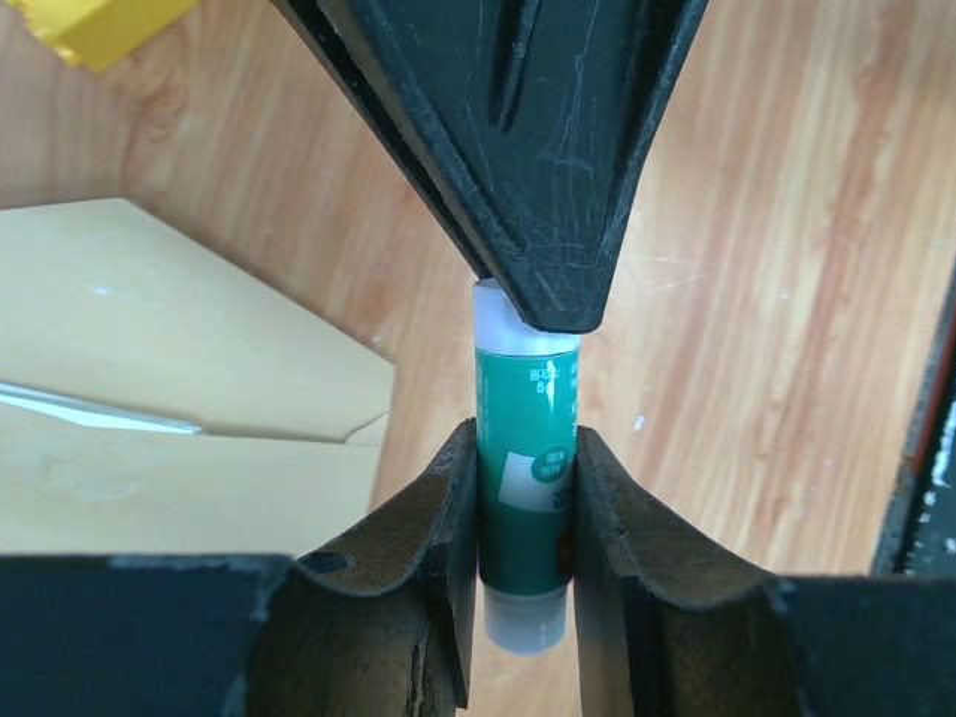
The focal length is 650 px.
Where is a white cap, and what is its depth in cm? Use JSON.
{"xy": [526, 619], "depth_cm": 12.6}
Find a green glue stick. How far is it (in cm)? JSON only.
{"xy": [526, 357], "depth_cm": 11.1}
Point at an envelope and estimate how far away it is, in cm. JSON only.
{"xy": [64, 305], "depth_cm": 24.1}
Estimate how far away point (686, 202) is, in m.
0.289
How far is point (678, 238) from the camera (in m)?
0.289
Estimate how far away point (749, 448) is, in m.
0.301
